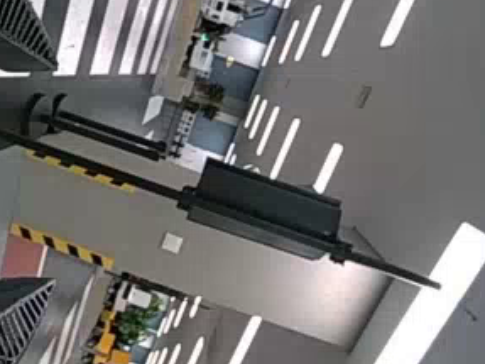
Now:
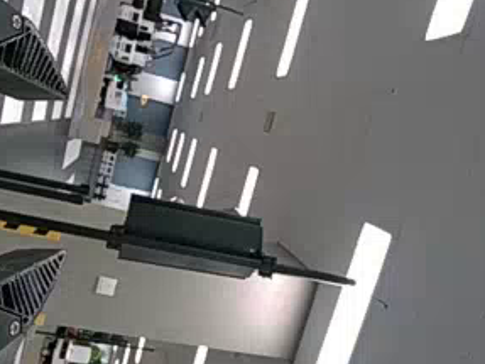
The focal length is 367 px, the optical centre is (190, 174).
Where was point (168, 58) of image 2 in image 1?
[259, 19]
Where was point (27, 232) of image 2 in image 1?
[105, 181]
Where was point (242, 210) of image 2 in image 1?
[319, 188]
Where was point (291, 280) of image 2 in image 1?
[363, 270]
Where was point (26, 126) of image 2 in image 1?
[113, 78]
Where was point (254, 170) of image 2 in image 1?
[338, 146]
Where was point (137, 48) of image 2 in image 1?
[229, 6]
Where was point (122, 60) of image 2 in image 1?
[212, 18]
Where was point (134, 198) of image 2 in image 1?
[209, 162]
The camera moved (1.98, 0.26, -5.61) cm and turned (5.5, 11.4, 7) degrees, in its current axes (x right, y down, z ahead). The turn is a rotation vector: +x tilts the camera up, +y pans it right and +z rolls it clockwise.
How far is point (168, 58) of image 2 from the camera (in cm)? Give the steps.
Same point in image 1: (259, 19)
Lens distortion: small
Without the rotation = (259, 19) rotated by (-5.5, -11.4, -7) degrees = (168, 58)
Disparity in x = 168 - 168 = 0 px, too small to triangulate
Depth by eye ≈ 942.7 cm
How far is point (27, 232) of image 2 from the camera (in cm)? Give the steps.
Same point in image 1: (105, 181)
Lens distortion: small
Without the rotation = (105, 181) rotated by (-5.5, -11.4, -7) degrees = (26, 234)
Disparity in y = 234 - 232 = 2 px, too small to triangulate
Depth by eye ≈ 231.9 cm
